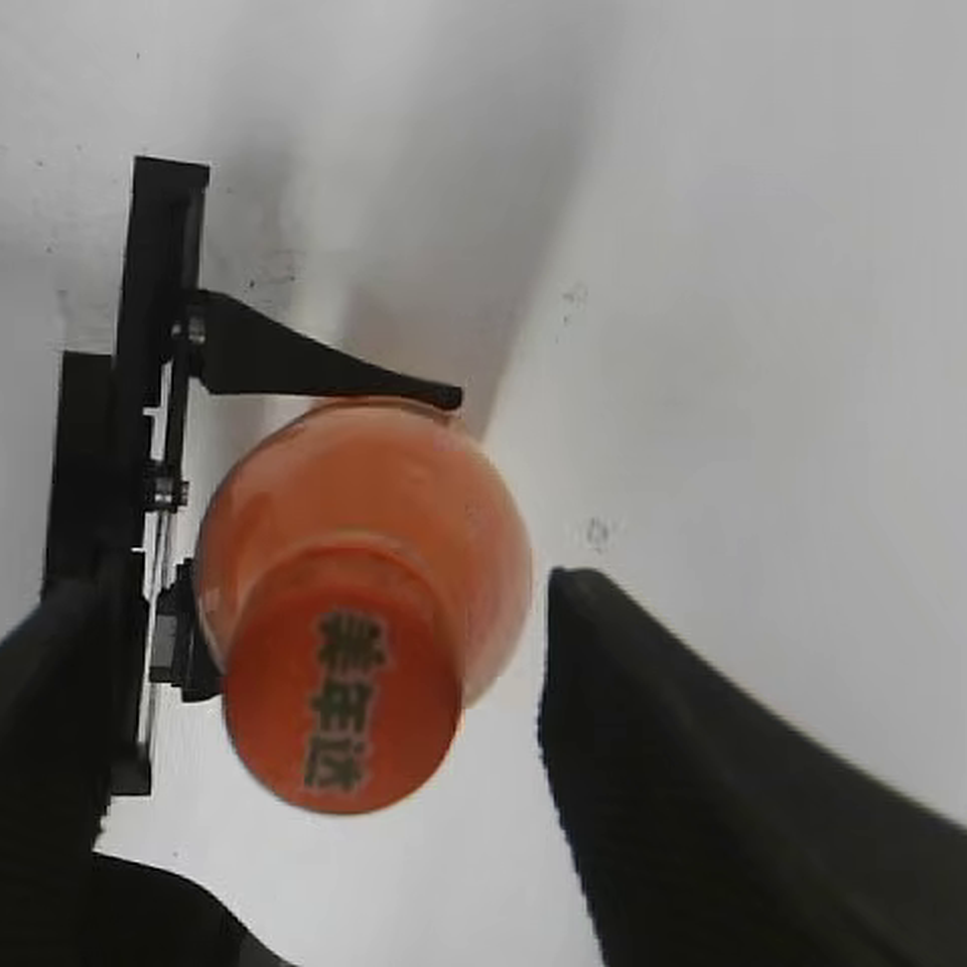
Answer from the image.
I need the width of the orange cap. Round it.
1 in
